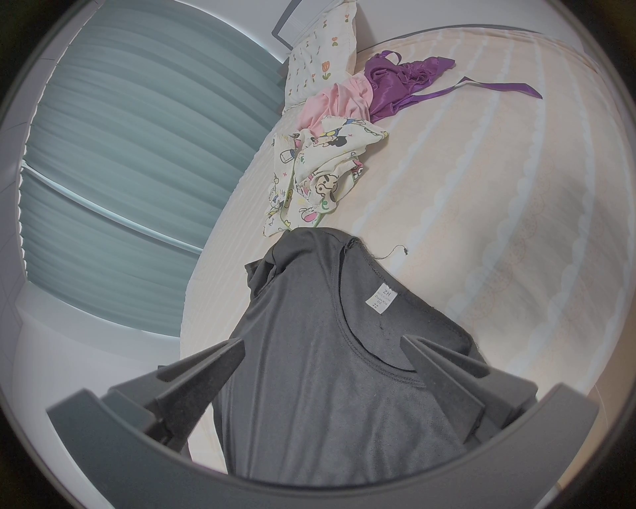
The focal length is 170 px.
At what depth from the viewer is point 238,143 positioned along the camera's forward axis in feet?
3.85

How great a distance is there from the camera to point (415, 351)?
7.3cm

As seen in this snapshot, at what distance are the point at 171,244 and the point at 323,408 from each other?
1.82m

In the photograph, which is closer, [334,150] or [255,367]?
[334,150]

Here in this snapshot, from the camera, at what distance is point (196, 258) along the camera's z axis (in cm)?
151.5

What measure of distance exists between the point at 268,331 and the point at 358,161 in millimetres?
324

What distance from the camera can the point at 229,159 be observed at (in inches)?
47.50

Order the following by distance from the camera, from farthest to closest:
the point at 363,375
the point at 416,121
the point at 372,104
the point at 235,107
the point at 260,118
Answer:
the point at 260,118 → the point at 235,107 → the point at 372,104 → the point at 416,121 → the point at 363,375

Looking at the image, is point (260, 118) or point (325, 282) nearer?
point (325, 282)

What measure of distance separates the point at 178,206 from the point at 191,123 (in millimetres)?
695

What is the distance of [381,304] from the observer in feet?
0.56

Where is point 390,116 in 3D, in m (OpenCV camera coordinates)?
(0.142, -0.270, 0.262)

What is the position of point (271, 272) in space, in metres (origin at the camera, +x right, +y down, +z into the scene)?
(-0.088, 0.034, 0.321)

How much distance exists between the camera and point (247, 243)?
1.648 feet

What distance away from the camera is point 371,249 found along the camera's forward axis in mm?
207

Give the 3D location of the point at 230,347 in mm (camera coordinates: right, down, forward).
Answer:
(-45, 48, 77)

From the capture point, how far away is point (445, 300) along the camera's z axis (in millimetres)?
132

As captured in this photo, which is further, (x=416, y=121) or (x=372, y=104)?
(x=372, y=104)

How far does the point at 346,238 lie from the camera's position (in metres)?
0.23

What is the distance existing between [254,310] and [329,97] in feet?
1.49

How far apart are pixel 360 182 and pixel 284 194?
155mm

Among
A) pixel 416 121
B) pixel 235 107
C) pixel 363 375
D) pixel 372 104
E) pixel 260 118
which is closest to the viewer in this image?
pixel 363 375

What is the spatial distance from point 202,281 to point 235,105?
4.313 ft
